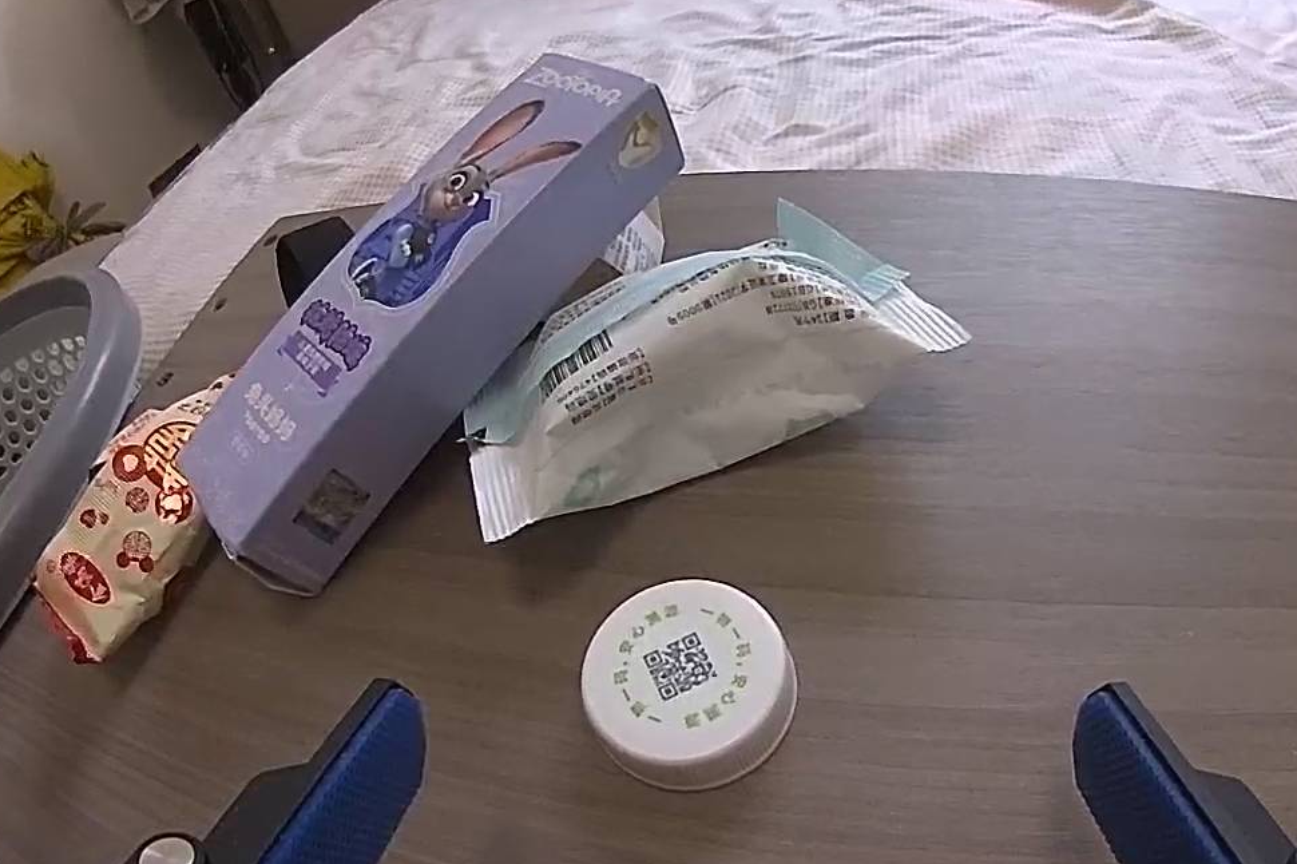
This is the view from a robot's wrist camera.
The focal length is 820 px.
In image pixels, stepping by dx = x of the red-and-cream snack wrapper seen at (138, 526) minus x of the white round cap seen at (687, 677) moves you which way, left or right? Left.
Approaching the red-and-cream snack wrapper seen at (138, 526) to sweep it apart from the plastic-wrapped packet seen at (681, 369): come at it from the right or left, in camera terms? Right.
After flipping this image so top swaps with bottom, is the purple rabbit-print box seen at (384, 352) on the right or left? Left.
